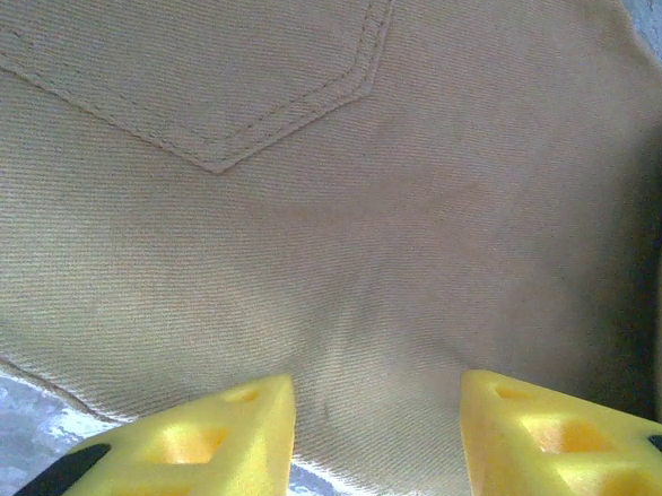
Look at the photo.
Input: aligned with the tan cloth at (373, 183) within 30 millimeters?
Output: Yep.
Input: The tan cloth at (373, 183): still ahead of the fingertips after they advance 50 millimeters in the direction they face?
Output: Yep.
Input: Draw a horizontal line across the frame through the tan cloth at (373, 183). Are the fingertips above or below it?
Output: Below.
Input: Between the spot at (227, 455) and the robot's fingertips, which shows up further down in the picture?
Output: The spot at (227, 455).
